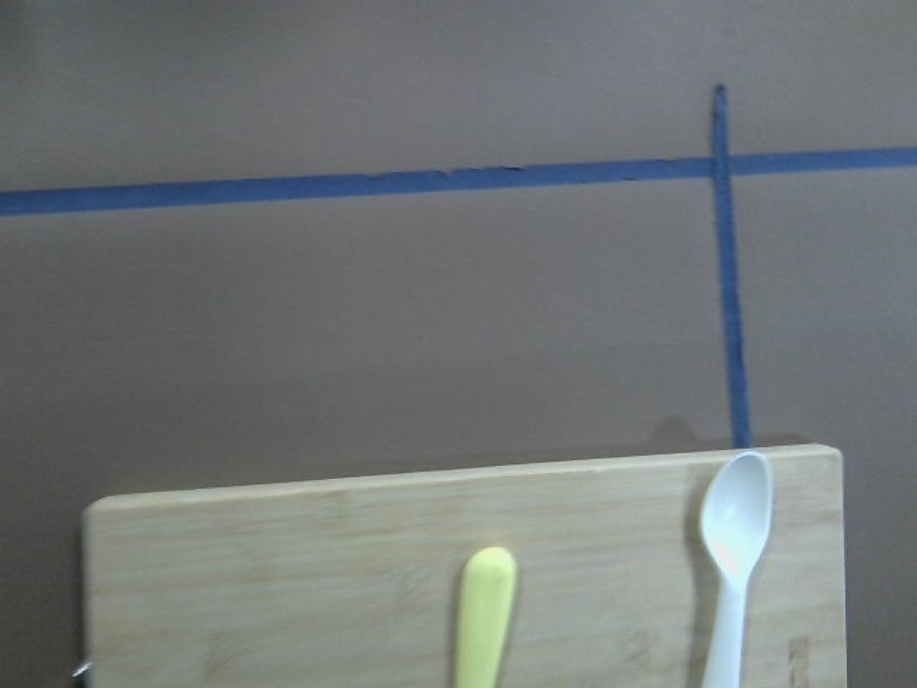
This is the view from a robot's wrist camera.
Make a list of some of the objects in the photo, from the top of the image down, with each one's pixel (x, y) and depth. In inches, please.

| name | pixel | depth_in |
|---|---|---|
| blue tape | [721, 159] | 12.7 |
| blue tape | [794, 162] | 12.9 |
| blue tape | [208, 192] | 11.2 |
| white plastic spoon | [737, 506] | 11.7 |
| yellow-green utensil | [489, 579] | 11.0 |
| wooden cutting board | [337, 582] | 10.9 |

